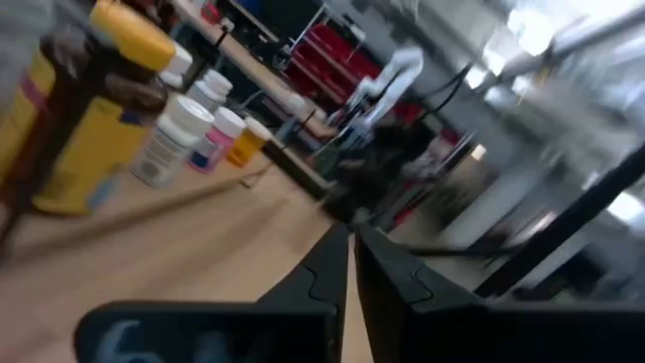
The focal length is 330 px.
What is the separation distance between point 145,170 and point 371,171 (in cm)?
45.2

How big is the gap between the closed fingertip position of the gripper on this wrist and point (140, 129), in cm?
17.2

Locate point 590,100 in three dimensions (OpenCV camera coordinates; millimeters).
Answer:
(3000, -950, 3648)

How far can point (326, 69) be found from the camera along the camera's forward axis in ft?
14.01

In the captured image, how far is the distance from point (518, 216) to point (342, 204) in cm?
429.7

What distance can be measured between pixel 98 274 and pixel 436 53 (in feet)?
15.11

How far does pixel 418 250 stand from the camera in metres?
0.77

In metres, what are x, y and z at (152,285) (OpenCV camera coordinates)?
(-0.151, 0.089, 0.284)

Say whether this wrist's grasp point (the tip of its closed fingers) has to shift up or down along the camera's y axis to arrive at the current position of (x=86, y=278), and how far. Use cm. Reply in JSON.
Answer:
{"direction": "down", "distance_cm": 5.3}

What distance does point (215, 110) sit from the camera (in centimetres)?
49.0

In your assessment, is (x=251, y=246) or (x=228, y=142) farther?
(x=251, y=246)

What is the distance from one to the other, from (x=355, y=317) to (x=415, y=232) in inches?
168.66

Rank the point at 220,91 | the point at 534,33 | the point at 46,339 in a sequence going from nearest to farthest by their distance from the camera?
the point at 46,339 < the point at 220,91 < the point at 534,33

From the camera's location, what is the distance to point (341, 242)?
0.292ft

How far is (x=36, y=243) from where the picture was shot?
0.665ft

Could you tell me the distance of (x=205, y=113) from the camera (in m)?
0.32

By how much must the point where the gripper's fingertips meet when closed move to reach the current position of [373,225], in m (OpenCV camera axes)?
(0.113, 0.084, 0.716)

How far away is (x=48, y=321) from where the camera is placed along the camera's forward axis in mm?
210

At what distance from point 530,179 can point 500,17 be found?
206.0cm

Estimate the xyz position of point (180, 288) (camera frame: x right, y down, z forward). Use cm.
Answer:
(-13.4, 9.7, 30.3)

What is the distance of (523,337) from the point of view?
3.5cm

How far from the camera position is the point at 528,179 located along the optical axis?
4197mm

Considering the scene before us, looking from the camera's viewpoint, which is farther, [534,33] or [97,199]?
[534,33]

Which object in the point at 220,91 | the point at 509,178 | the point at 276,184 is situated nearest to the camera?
the point at 220,91

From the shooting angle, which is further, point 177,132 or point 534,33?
point 534,33

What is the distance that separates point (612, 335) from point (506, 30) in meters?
4.86

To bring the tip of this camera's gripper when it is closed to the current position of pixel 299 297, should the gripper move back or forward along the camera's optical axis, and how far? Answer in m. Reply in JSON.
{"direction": "back", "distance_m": 0.049}
